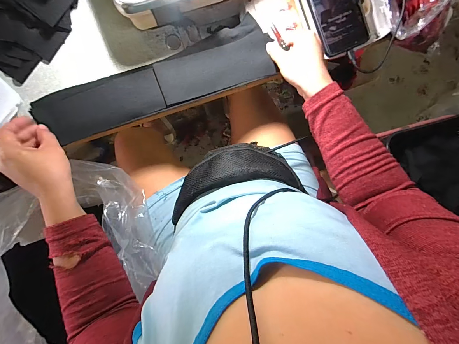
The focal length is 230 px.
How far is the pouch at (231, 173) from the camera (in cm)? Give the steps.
Edges: (172, 222), (304, 188)
True span ≈ 26.0 cm
Span in the image = sqrt((304 - 172)^2 + (222 - 188)^2) = 136 px
Distance from the camera = focal length * true span / span in the image = 230 * 26.0 / 136 = 44.0 cm
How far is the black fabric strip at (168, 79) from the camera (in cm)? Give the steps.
Edges: (49, 128), (269, 39)
True span ≈ 39.1 cm
Span in the image = sqrt((269 - 49)^2 + (128 - 39)^2) = 237 px
Distance from the camera = focal length * true span / span in the image = 230 * 39.1 / 237 = 37.9 cm
